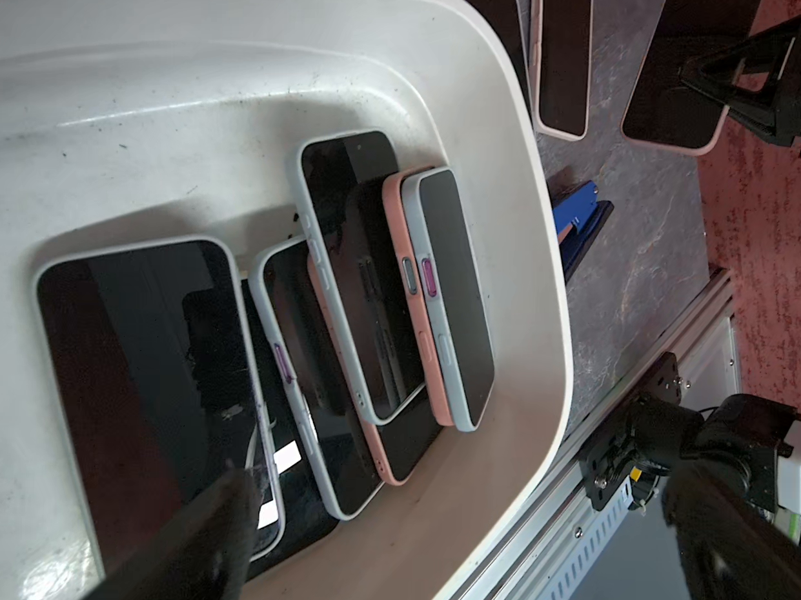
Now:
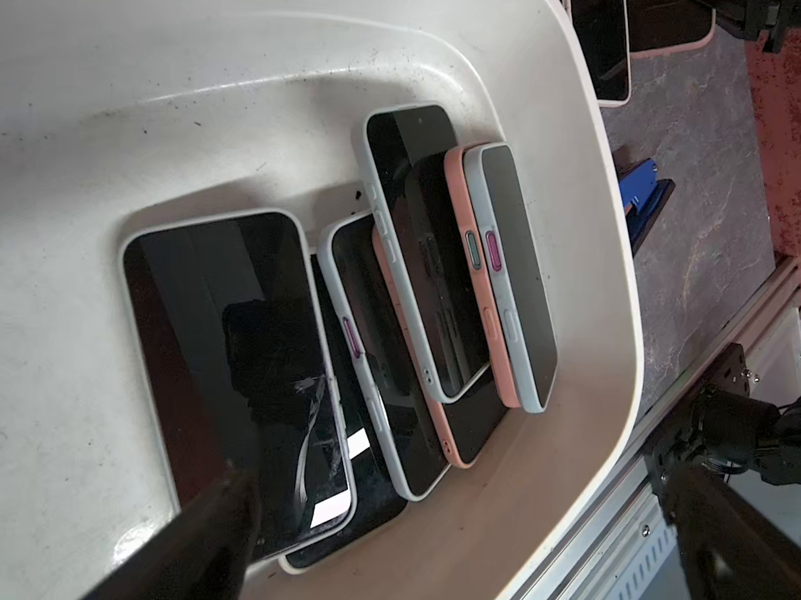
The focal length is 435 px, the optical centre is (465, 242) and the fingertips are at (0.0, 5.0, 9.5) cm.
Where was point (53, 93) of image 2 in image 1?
out of view
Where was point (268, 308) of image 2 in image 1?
[194, 334]
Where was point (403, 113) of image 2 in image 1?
[342, 140]
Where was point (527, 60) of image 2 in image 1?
[468, 91]
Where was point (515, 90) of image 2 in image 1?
[457, 118]
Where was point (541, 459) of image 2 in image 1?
[473, 474]
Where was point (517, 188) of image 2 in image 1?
[459, 211]
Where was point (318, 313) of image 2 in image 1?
[248, 339]
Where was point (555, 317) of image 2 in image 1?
[493, 335]
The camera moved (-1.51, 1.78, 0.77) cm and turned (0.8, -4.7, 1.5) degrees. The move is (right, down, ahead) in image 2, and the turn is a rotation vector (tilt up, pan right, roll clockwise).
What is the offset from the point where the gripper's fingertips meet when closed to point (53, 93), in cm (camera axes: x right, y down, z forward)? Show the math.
Match in image 1: out of view, so can't triangulate
Estimated depth ≈ 16.7 cm
Right of the camera ≈ -15.9 cm
Down from the camera ≈ -5.4 cm
From the fingertips = (right, down, depth) − fingertips = (-15.9, -5.4, 16.7) − (0.0, 5.0, 9.5) = (-15.9, -10.4, 7.2) cm
Between the fingers? no
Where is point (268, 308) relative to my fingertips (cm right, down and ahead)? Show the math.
Match in image 1: (194, 334)
Lens distortion: small
With the camera's turn undone = (194, 334) rotated by (-0.8, 4.7, -1.5) degrees = (243, 342)
Shift in y = 342 − 308 = 34 px
Pixels from centre = 342 − 242 = 100 px
Depth = (focal length × move down − pixels from centre × move ahead) / shift = (435 × 1.78 − 100 × 0.77) / 34 = (774.3 − 77) / 34 = 697.3 / 34 = 20.5 cm
Right of the camera ≈ -9.3 cm
Down from the camera ≈ 2.9 cm
From the fingertips = (right, down, depth) − fingertips = (-9.3, 2.9, 20.5) − (0.0, 5.0, 9.5) = (-9.3, -2.1, 11.0) cm
Between the fingers? no
